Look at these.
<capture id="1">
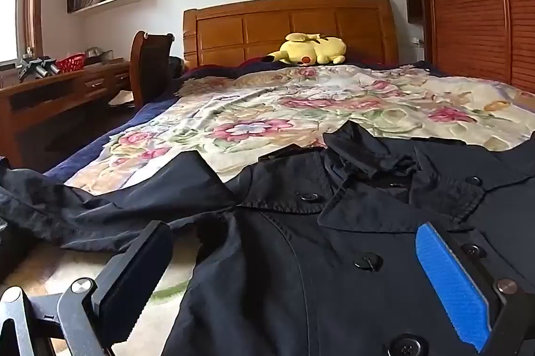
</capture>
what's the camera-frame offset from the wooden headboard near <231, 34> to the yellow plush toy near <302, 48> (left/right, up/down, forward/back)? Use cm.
right by 44.8 centimeters, then down by 16.1 centimeters, then back by 14.6 centimeters
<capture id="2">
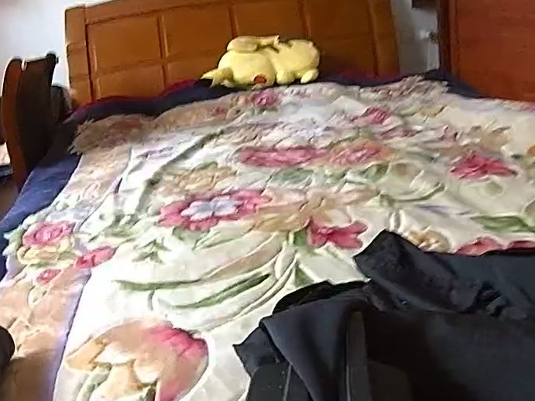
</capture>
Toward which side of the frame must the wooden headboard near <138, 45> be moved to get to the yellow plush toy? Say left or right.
right
